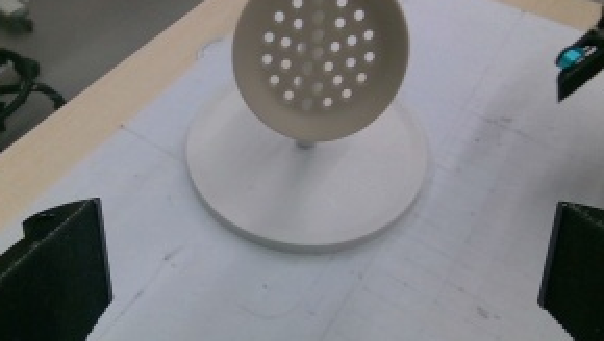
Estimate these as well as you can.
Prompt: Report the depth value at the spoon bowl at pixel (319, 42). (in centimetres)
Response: 29.4 cm from the camera.

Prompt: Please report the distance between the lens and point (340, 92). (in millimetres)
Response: Roughly 305 mm.

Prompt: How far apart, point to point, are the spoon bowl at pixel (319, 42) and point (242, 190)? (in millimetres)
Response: 133 mm

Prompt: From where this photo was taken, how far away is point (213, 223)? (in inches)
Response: Depth: 14.0 in.

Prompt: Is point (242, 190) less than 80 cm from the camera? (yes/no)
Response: Yes

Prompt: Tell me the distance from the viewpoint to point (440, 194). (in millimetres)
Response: 382 mm, roughly.

